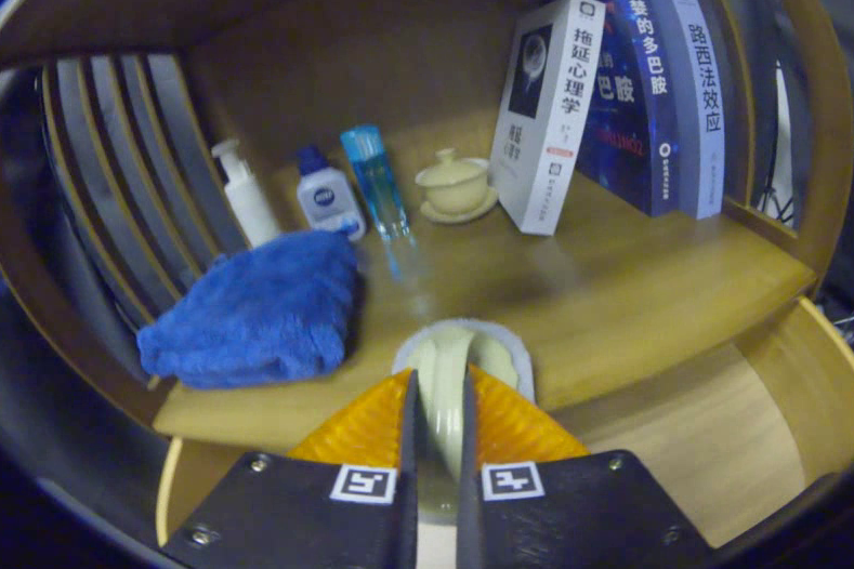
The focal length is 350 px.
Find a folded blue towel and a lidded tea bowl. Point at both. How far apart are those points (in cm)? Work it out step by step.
Folded blue towel: at (257, 325), depth ≈ 19.3 cm
Lidded tea bowl: at (455, 186), depth ≈ 34.7 cm
Offset in the image plane ≈ 17.6 cm
Depth offset = 34.7 − 19.3 = 15.4 cm
Distance = √(offset in the image plane² + depth offset²) = √(17.6² + 15.4²) = 23.4 cm
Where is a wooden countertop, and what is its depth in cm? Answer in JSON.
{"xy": [630, 292], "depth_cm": 22.3}
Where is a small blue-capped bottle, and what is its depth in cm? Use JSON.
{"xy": [327, 197], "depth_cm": 37.5}
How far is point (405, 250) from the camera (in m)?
0.36
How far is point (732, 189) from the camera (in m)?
0.24
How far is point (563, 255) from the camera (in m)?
0.29
